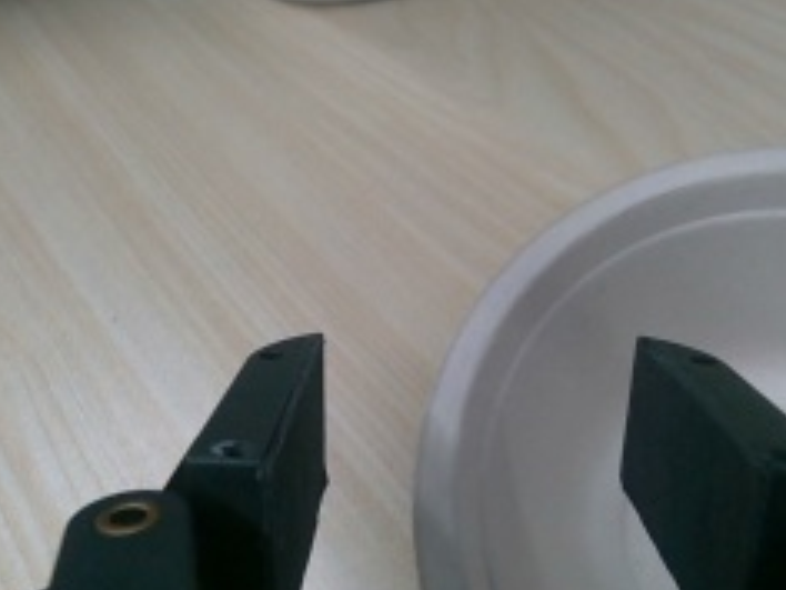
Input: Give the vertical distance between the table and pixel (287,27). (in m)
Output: 0.000 m.
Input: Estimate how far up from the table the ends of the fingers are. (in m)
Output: 0.059 m.
